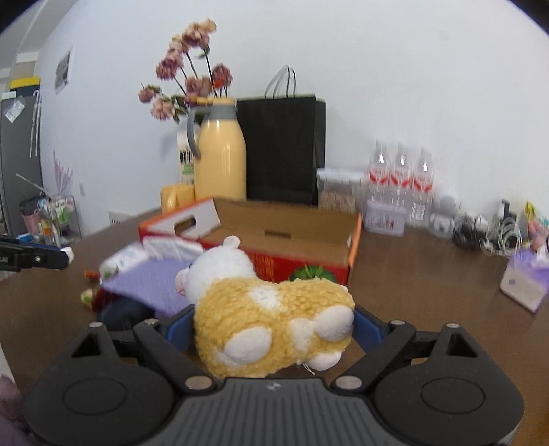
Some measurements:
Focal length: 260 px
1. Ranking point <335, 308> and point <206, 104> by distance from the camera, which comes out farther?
point <206, 104>
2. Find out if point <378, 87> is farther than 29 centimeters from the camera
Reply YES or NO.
YES
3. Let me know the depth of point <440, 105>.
51.3 centimeters
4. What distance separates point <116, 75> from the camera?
92.5 centimeters
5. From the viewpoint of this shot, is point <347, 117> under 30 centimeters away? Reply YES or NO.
NO
